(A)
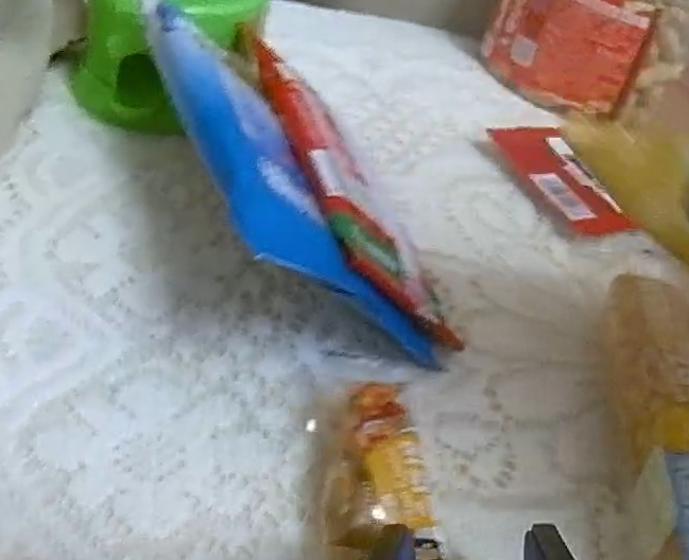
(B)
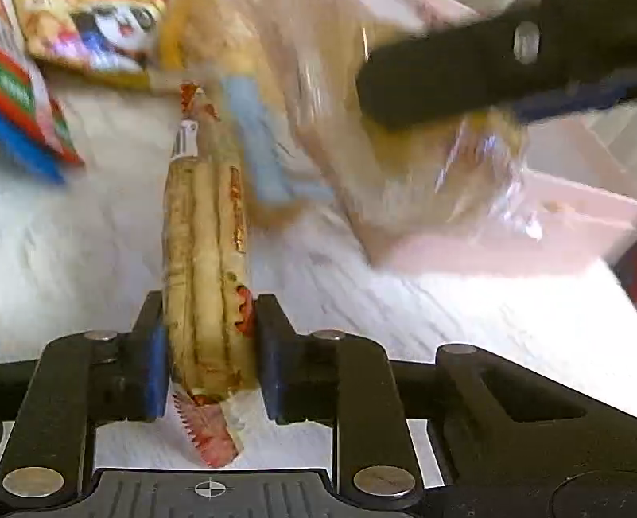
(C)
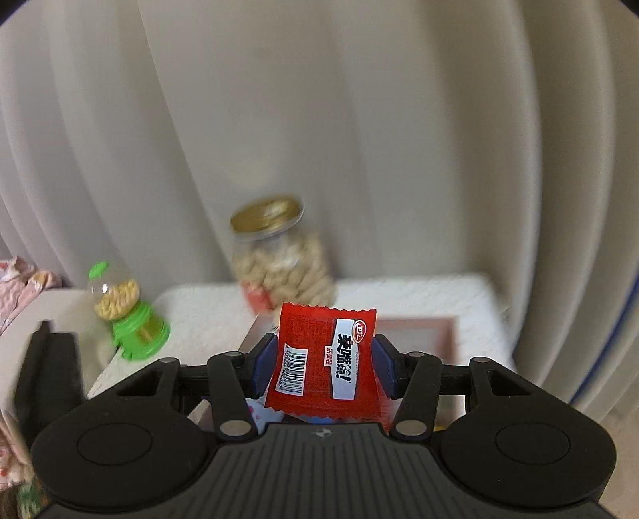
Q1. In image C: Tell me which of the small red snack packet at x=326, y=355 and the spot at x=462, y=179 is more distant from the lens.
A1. spot at x=462, y=179

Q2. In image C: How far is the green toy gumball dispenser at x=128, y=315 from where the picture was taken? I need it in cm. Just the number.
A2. 35.5

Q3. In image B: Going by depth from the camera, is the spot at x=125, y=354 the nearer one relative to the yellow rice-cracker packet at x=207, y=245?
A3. yes

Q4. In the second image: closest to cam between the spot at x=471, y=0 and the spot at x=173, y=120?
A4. spot at x=173, y=120

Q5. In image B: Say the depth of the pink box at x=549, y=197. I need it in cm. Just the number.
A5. 26.4

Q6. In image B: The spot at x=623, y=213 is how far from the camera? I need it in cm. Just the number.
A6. 31.9

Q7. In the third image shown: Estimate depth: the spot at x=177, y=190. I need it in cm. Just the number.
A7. 41.8

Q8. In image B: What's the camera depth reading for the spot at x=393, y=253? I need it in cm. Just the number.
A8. 24.8

